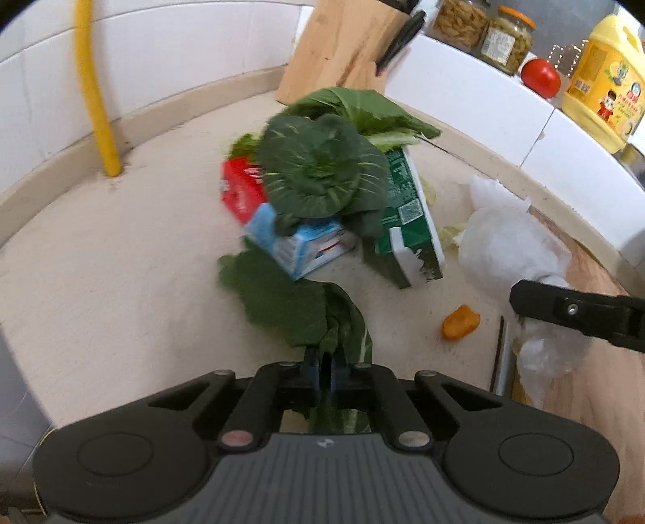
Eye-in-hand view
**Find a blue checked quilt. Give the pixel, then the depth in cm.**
Can't see any blue checked quilt

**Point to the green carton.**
(407, 214)

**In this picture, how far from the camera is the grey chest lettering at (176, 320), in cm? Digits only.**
No grey chest lettering in view

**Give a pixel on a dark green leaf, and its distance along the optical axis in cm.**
(282, 298), 19 centimetres

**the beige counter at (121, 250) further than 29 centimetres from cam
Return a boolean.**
False

